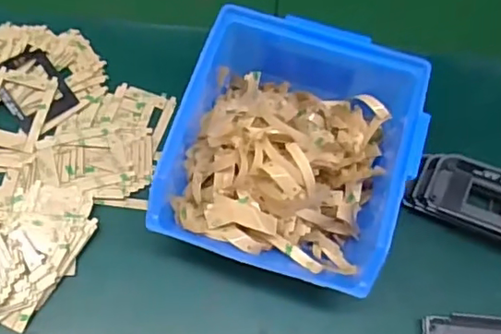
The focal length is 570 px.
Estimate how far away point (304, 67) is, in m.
0.287
